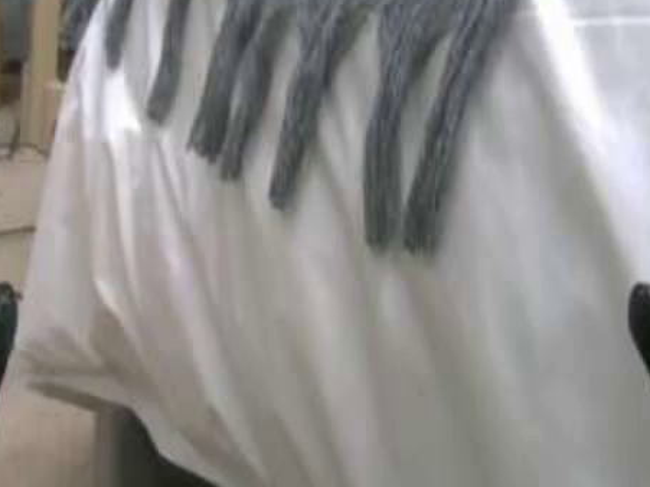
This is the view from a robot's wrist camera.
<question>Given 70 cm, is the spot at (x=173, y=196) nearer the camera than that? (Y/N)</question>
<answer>Y</answer>
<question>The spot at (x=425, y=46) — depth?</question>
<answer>31 cm</answer>
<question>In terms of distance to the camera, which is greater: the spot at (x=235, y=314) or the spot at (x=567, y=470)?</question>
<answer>The spot at (x=235, y=314)</answer>
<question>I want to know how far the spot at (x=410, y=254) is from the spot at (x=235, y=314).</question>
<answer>12 cm</answer>
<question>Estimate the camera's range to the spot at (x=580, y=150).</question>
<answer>26 cm</answer>
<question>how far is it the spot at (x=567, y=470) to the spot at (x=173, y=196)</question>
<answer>26 cm</answer>
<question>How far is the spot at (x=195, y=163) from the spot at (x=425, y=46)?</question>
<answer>16 cm</answer>
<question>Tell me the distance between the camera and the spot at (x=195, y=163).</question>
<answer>41 cm</answer>
